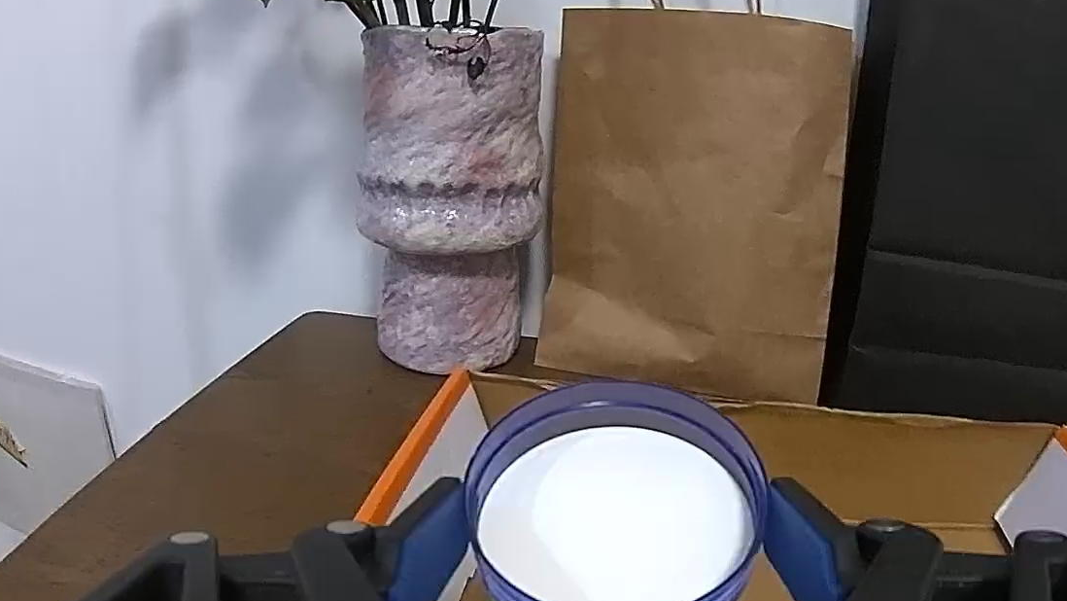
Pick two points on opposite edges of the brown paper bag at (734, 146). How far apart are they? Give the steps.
Physical span ≈ 20.4 cm
Opposite edges: (555, 131), (844, 156)
Span in pixels = sqrt((844 - 555)^2 + (156 - 131)^2) = 290 px
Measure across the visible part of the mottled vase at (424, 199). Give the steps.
Physical span ≈ 12.5 cm
Opposite edges: (360, 198), (541, 202)
Span in pixels = sqrt((541 - 360)^2 + (202 - 198)^2) = 181 px
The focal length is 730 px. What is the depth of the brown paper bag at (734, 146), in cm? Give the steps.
Depth = focal length * physical span / span in pixels = 730 * 20.4 / 290 = 51.4 cm
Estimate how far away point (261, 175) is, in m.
0.590
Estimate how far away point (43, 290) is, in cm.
67.4
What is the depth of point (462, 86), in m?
0.424
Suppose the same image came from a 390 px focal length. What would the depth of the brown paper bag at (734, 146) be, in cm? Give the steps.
Depth = focal length * physical span / span in pixels = 390 * 20.4 / 290 = 27.4 cm
